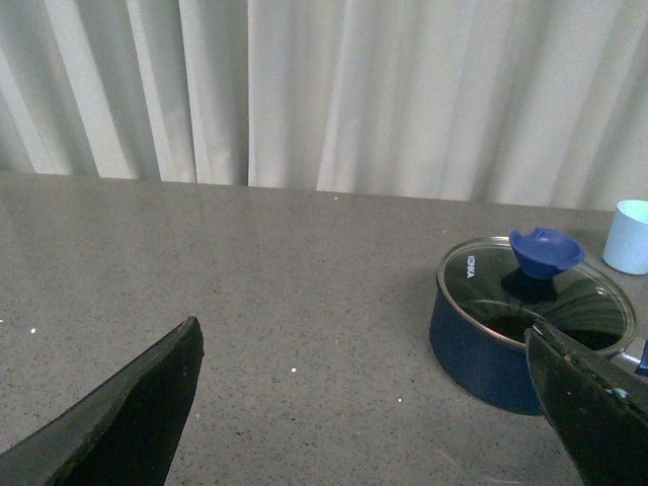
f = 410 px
Looking at the image, does the pot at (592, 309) sit to the right of the end effector?
(A) No
(B) Yes
B
Robot, how far forward along the approach axis is the pot from your fingertips?
(A) 204 mm
(B) 348 mm
A
